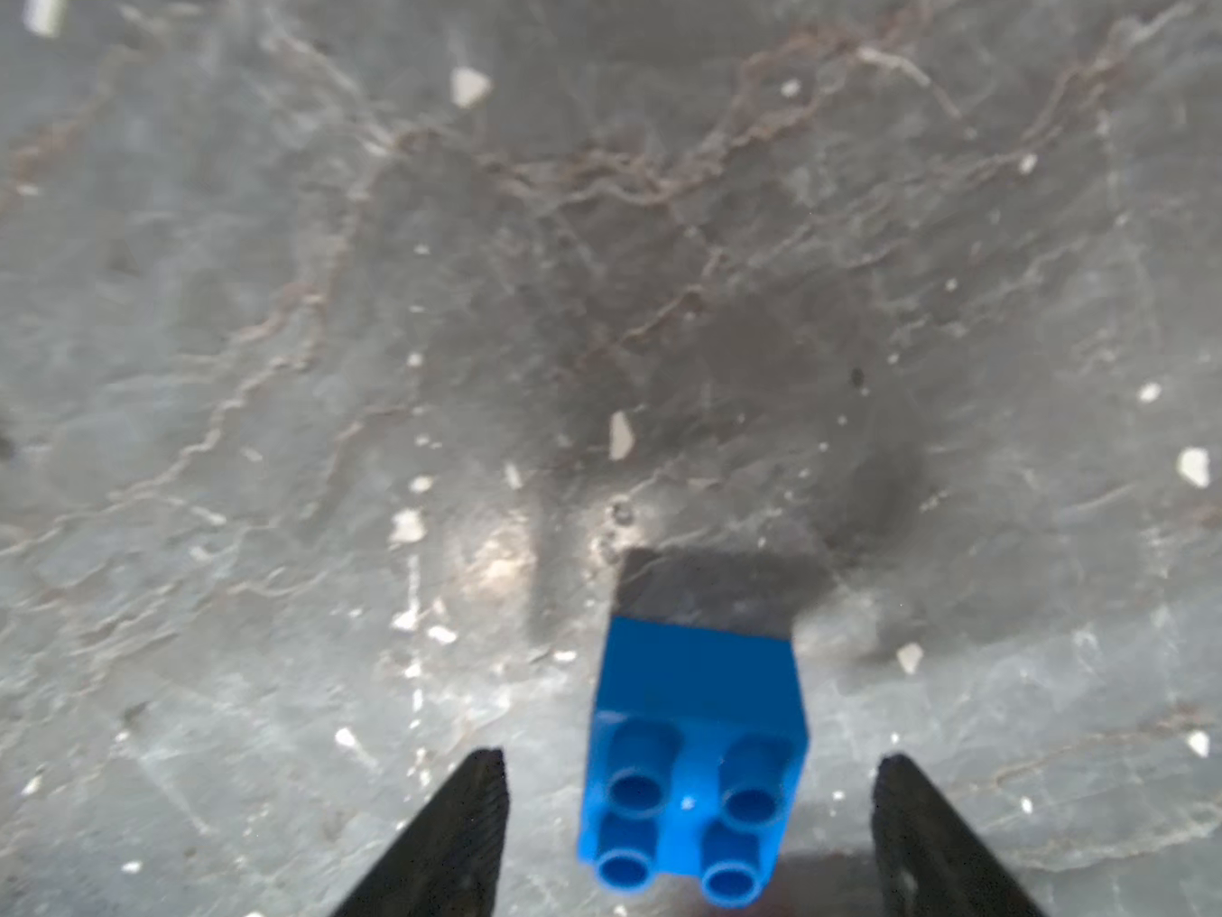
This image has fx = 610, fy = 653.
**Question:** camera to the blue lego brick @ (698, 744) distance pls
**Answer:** 8.6 centimetres.

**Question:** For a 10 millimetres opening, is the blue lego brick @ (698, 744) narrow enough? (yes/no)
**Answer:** No.

